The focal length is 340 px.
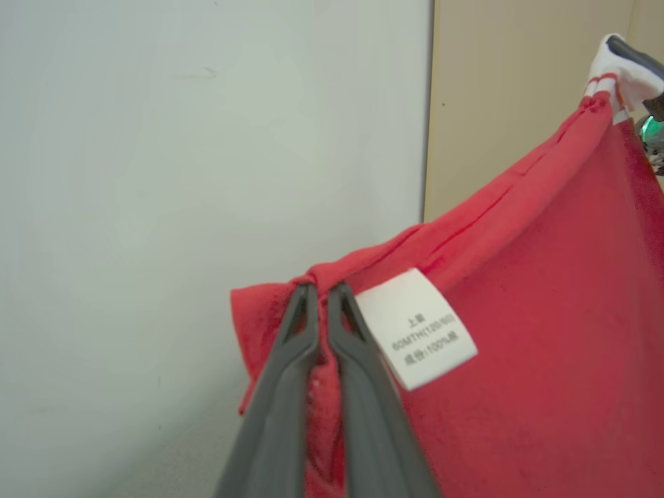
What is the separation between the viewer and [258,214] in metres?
0.706

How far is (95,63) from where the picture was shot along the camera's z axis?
40.7cm

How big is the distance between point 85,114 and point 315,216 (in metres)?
0.522

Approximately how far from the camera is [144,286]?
547 millimetres

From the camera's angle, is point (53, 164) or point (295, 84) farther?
point (295, 84)

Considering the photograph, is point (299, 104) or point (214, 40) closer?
point (214, 40)

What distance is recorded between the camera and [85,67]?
39.4 centimetres

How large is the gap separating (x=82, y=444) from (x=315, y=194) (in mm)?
651

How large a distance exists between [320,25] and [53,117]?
559 mm

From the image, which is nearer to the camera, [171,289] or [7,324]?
[7,324]

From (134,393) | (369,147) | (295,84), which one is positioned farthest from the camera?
(369,147)

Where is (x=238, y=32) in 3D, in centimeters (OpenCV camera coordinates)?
(-16.4, -38.0, 57.4)

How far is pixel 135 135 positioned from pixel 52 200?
0.144m

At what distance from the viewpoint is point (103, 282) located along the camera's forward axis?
49.4 centimetres

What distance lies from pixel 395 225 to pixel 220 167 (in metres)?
0.710

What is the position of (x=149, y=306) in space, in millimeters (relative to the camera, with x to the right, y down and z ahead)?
(-308, 98, 560)

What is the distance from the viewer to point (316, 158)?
0.803m

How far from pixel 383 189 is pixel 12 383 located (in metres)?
0.947

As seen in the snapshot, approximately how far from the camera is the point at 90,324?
493 millimetres

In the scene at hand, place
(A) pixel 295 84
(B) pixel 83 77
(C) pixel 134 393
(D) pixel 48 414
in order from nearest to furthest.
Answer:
(B) pixel 83 77 → (D) pixel 48 414 → (C) pixel 134 393 → (A) pixel 295 84

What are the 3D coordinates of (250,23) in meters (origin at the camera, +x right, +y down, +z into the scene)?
(-0.146, -0.405, 0.587)

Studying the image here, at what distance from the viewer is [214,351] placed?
0.697 meters

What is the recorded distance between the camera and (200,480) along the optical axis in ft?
1.378
